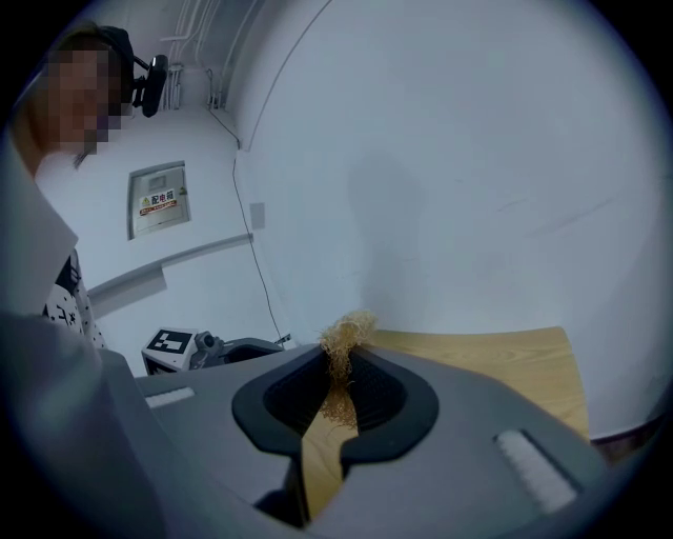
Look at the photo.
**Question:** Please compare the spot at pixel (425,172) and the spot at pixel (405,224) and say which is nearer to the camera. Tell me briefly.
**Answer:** That would be the spot at pixel (425,172).

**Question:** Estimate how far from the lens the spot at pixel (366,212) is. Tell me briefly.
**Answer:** The camera is 0.488 m from the spot at pixel (366,212).

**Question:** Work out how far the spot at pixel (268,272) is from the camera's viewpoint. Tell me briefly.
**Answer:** 1.124 m, roughly.

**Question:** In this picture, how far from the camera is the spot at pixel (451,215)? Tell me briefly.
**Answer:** Roughly 0.320 m from the viewpoint.

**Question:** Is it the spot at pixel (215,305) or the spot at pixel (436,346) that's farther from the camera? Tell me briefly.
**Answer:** The more distant is the spot at pixel (215,305).

